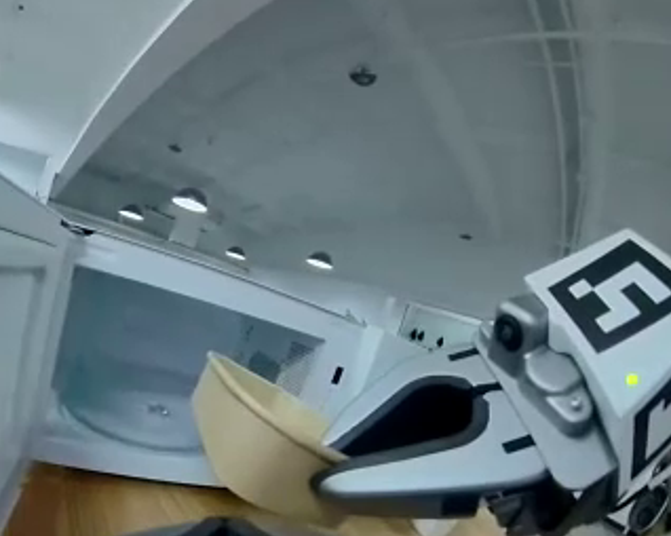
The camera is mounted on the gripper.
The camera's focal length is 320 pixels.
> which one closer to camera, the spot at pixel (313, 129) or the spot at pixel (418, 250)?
The spot at pixel (313, 129)
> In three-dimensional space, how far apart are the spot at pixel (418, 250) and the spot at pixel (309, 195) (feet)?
7.1ft
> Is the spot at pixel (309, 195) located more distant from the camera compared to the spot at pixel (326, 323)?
Yep
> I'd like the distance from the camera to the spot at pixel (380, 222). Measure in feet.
21.0ft
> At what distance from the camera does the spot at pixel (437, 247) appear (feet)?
19.6ft
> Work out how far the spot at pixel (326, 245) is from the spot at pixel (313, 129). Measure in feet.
9.7ft
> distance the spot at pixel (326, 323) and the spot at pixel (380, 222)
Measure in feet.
20.2ft
